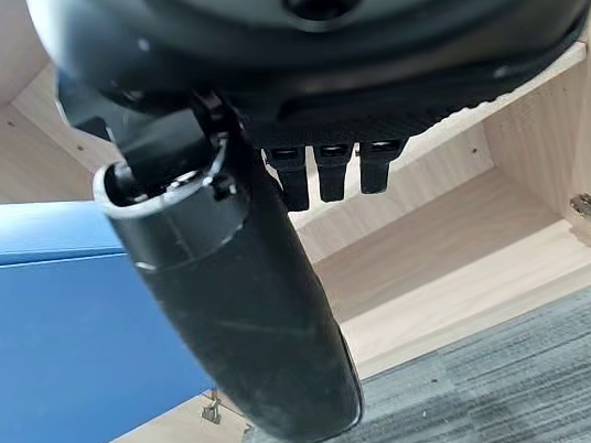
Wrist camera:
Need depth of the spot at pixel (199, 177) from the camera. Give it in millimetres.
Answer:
61mm or so.
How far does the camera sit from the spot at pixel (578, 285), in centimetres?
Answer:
The camera is 50.5cm from the spot at pixel (578, 285).
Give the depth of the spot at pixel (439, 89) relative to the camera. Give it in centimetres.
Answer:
About 5.6cm.
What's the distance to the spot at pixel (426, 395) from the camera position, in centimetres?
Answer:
Approximately 56.1cm.
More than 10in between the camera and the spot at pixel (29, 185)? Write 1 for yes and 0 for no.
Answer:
1
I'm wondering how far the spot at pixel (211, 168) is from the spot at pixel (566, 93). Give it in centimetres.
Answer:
I'd say 49.7cm.
